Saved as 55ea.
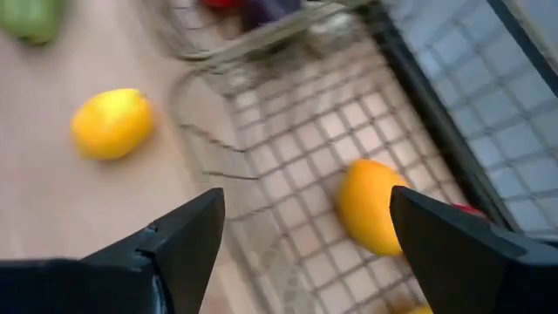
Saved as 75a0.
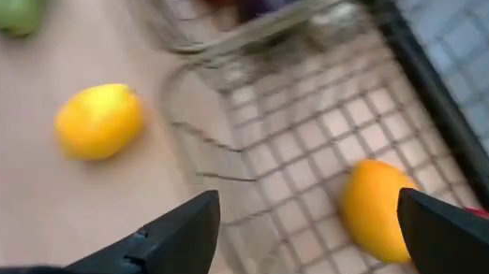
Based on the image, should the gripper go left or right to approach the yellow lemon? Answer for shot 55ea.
left
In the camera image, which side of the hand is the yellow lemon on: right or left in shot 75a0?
left
